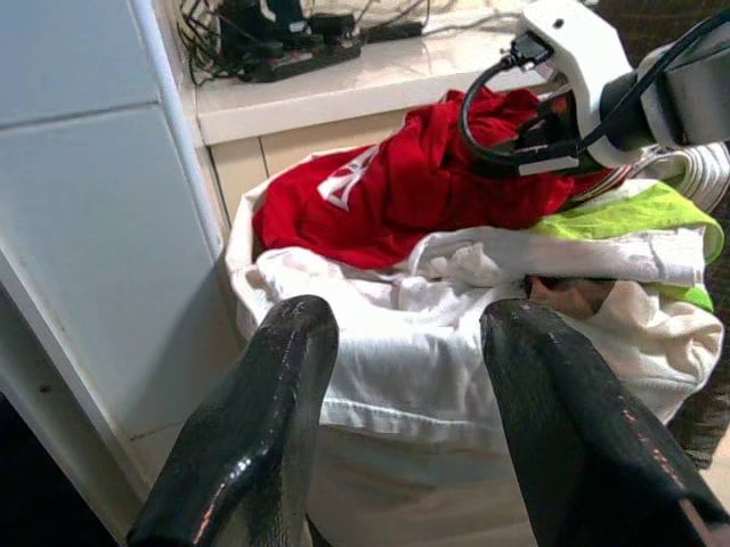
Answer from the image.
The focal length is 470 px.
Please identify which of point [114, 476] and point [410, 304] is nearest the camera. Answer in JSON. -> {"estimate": "point [410, 304]"}
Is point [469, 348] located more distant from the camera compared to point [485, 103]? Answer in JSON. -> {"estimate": false}
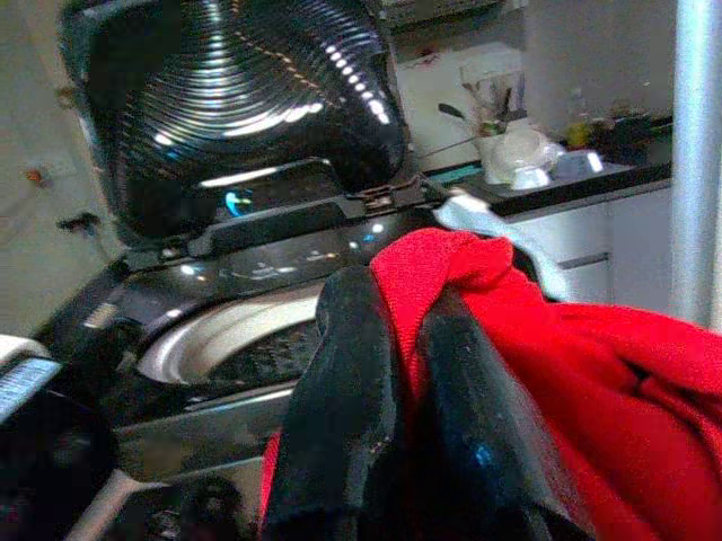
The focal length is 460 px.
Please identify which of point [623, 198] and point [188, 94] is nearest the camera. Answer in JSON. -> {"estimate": "point [188, 94]"}
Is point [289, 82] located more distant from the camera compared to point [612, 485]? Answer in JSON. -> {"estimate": true}
